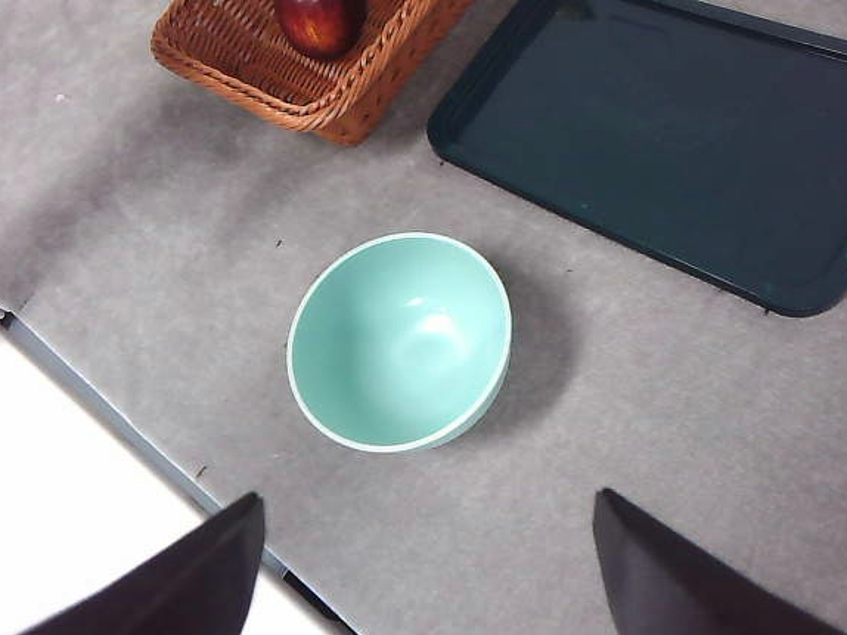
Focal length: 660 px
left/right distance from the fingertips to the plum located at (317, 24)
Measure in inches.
left: 3.0 inches

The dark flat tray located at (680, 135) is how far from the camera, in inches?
15.3 inches

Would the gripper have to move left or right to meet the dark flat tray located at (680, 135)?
right

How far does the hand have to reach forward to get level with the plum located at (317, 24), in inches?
16.3 inches

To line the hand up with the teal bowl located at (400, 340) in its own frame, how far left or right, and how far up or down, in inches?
left: 0.6 inches, then down: 2.4 inches

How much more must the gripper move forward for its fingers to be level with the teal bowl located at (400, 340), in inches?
10.2 inches

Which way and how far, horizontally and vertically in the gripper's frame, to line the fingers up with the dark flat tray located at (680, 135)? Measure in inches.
right: 5.8 inches, then up: 1.9 inches

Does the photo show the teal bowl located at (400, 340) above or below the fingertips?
above

